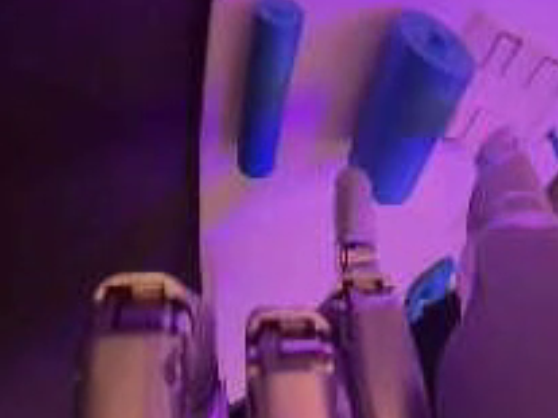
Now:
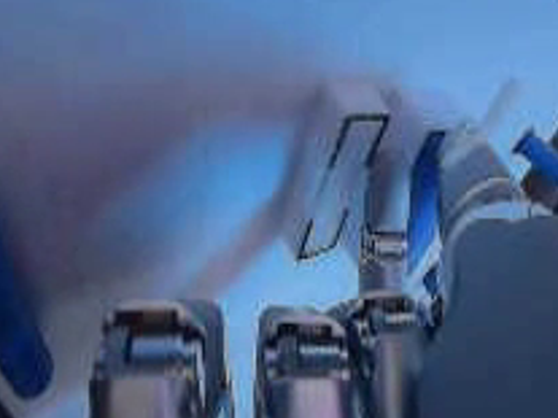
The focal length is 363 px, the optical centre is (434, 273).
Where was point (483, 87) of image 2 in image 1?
out of view
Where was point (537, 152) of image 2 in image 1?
out of view
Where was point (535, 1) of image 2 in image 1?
out of view
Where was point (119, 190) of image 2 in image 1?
[348, 46]
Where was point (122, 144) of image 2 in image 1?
[361, 14]
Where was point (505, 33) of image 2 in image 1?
out of view
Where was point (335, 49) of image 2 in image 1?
out of view
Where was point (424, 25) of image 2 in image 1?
out of view
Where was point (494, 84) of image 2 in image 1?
out of view
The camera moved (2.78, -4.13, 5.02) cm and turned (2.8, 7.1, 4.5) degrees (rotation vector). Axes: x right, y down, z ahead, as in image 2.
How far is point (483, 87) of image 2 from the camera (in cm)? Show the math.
Same point in image 1: out of view, so can't triangulate
Estimated depth ≈ 17.1 cm
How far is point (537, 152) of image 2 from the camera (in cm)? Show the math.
Same point in image 1: out of view, so can't triangulate
Estimated depth ≈ 22.9 cm
